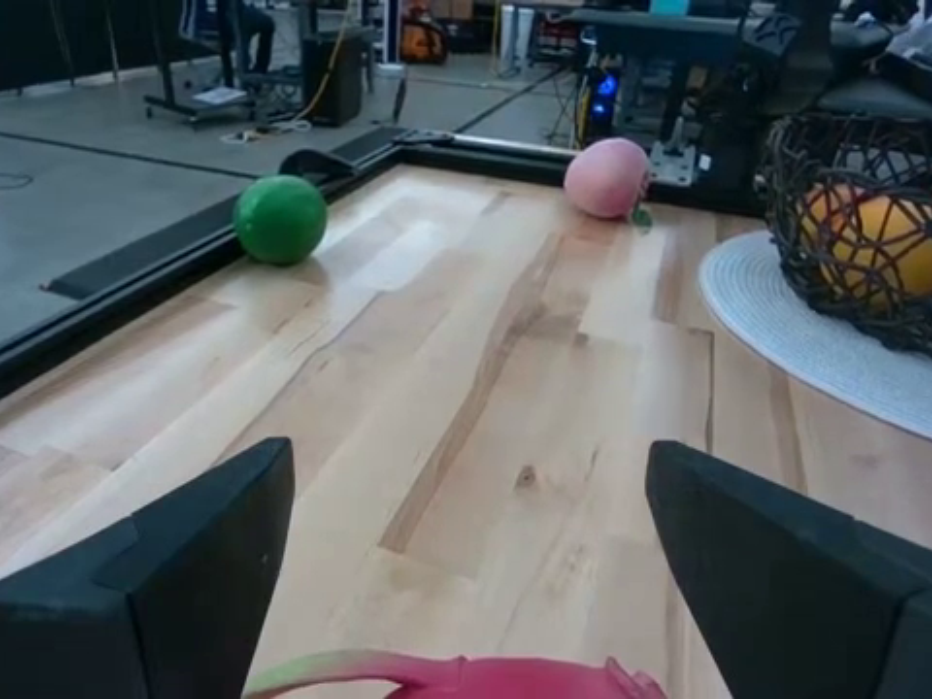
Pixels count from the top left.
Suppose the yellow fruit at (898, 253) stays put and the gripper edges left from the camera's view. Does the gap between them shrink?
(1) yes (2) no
(2) no

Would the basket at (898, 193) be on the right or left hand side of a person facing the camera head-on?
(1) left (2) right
(1) left

